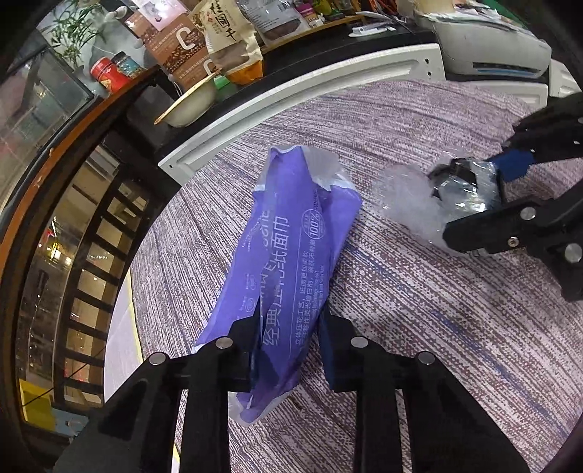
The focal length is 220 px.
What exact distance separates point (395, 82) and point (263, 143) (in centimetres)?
19.9

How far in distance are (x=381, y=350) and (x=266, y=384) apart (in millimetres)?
54

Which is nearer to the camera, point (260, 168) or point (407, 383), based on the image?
point (407, 383)

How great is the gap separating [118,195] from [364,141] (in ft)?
4.306

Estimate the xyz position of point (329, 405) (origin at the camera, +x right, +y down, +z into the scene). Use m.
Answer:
(0.021, 0.089, 0.099)

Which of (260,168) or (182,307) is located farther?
(260,168)

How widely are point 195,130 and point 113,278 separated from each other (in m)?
0.904

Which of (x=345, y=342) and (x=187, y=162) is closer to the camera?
(x=345, y=342)

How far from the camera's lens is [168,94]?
2.003ft

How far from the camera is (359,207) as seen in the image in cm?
14.4

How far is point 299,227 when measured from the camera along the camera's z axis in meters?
0.116

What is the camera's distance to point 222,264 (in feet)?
0.628

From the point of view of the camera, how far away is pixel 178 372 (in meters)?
0.067

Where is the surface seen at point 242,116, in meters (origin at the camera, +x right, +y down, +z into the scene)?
(-0.115, -0.294, 0.446)

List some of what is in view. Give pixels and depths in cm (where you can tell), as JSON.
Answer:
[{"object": "red tin", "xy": [108, 74]}, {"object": "white bowl", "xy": [190, 106], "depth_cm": 42.2}, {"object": "striped tablecloth", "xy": [400, 309], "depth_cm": 10.9}, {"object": "crumpled purple tissue wrapper", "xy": [291, 237], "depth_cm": 11.3}]

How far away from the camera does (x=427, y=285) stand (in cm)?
10.7

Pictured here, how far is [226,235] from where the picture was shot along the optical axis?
207 mm

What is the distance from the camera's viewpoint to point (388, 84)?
0.712 ft
